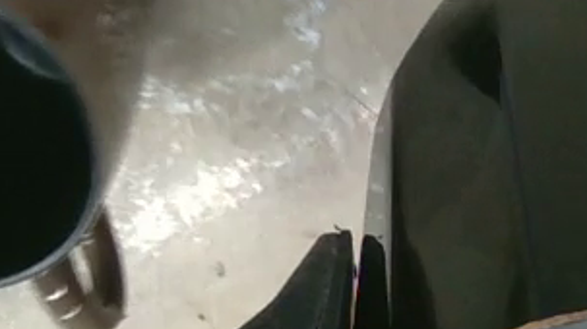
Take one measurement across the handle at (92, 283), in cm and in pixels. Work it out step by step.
Physical size: about 2.1 cm
Edges: (55, 322), (118, 257)
Apparent size = sqrt((118 - 55)^2 + (322 - 257)^2) = 91 px
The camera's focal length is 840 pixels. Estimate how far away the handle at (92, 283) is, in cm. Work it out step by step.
Distance = focal length * physical size / apparent size = 840 * 2.1 / 91 = 19.4 cm
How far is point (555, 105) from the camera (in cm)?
12.4
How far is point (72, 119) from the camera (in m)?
0.219
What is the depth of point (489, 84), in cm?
13.6
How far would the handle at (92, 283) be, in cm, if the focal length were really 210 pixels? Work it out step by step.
Distance = focal length * physical size / apparent size = 210 * 2.1 / 91 = 4.8 cm
